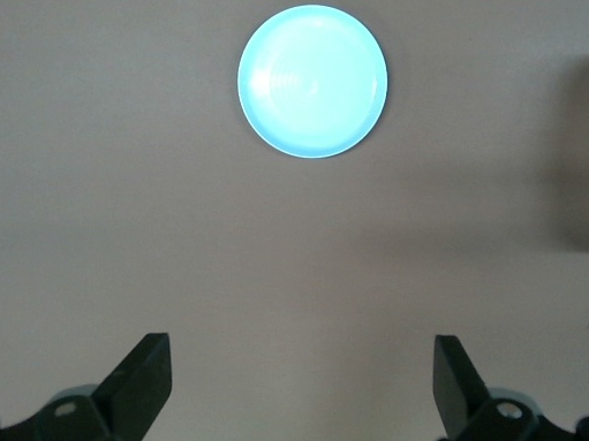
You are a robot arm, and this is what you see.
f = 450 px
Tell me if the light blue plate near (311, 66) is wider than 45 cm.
no
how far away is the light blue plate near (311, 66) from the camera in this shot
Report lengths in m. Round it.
0.56
